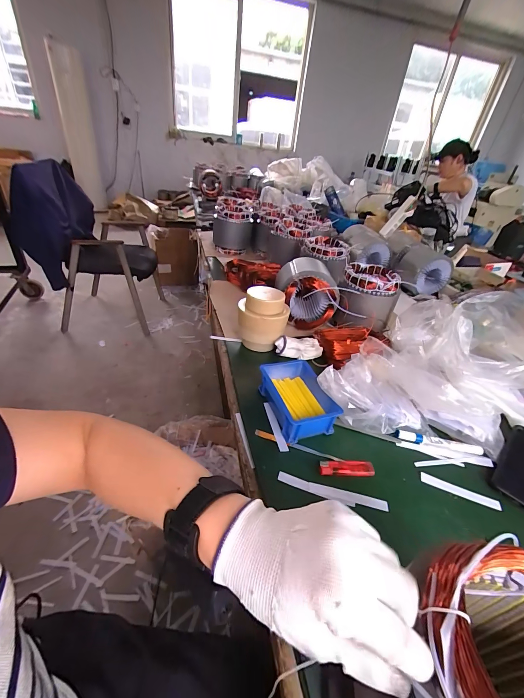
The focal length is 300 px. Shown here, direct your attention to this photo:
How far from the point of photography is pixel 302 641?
0.167 metres

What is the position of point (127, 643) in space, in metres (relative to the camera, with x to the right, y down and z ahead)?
(-0.191, 0.418, 0.423)

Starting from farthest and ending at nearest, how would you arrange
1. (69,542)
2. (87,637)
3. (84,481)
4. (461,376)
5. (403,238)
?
1. (403,238)
2. (69,542)
3. (461,376)
4. (87,637)
5. (84,481)

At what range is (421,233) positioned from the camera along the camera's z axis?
4.887 feet

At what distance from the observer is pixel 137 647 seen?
16.63 inches

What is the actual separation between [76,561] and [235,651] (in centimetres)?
79.0

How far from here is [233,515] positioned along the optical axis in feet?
0.718

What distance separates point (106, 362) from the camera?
1.972 metres

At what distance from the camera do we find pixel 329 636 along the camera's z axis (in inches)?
6.47

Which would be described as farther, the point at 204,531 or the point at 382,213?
the point at 382,213

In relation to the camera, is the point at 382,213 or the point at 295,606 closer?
the point at 295,606

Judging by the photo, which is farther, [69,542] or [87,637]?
[69,542]

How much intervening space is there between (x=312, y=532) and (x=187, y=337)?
207.0 centimetres

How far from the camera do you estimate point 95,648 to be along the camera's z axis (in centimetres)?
40.0

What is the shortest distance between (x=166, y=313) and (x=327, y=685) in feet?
8.458

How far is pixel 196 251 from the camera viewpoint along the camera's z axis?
264.5cm

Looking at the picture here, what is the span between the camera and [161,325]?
2255 mm

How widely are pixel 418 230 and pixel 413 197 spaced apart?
0.983ft

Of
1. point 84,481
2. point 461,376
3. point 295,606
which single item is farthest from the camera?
point 461,376

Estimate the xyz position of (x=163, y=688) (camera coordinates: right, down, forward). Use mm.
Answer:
(-129, 448, 393)

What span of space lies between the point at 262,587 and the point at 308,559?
0.113 ft

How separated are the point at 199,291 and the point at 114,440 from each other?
2.633 meters

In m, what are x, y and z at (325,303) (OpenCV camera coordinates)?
(0.168, -0.120, 0.788)
